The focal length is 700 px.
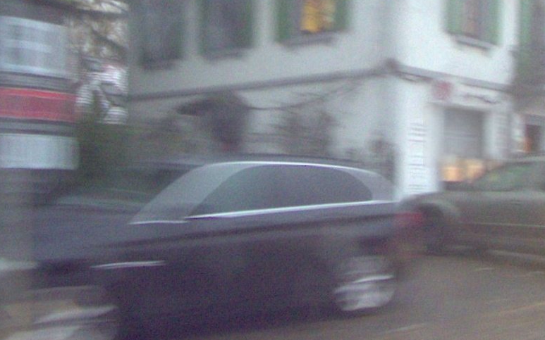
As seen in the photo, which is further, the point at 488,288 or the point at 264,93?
the point at 264,93

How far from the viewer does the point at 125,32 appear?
2075 cm

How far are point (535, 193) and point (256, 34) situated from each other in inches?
333

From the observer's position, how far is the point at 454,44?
47.9ft

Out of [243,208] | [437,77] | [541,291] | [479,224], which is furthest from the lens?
[437,77]

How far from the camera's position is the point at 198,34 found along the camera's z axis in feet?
59.5

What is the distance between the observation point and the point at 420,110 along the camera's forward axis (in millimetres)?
13869

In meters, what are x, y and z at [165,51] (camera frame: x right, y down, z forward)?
(-3.06, -3.24, 19.91)

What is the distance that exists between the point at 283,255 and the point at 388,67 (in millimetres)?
8596

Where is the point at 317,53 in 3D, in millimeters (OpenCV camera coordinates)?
(970, -2412, 15075)

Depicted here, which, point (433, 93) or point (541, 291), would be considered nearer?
point (541, 291)

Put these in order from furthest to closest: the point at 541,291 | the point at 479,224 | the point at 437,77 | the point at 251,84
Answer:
1. the point at 251,84
2. the point at 437,77
3. the point at 479,224
4. the point at 541,291

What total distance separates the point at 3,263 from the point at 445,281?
535cm

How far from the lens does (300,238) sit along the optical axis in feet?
19.1

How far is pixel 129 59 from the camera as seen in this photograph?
67.4 feet

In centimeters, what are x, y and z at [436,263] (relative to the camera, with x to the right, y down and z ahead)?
(224, 124, 965)

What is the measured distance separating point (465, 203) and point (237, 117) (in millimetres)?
7739

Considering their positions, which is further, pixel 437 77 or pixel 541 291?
pixel 437 77

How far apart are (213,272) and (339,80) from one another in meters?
9.79

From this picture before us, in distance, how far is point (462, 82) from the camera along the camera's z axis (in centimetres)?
1478

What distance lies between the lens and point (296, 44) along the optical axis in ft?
51.0

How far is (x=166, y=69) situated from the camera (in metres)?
19.2

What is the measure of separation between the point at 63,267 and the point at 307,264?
88.3 inches
